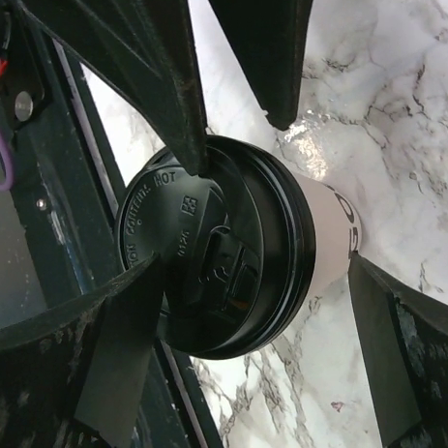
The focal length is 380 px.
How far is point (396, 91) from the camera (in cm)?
22.1
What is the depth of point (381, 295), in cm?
10.8
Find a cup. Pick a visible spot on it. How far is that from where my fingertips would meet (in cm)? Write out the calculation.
Where the fingertips would meet: at (256, 268), depth ~ 14.9 cm
Cup: at (251, 235), depth ~ 12.7 cm
Ahead = object depth - fingertip depth = 12.7 - 14.9 = -2.2 cm
Right of the fingertips ~ -0.1 cm
Down from the fingertips ~ -1.4 cm
Total distance = sqrt(ahead**2 + right**2 + down**2) = sqrt((-2.2)**2 + (-0.1)**2 + (-1.4)**2) = 2.6 cm
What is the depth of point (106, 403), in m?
0.097
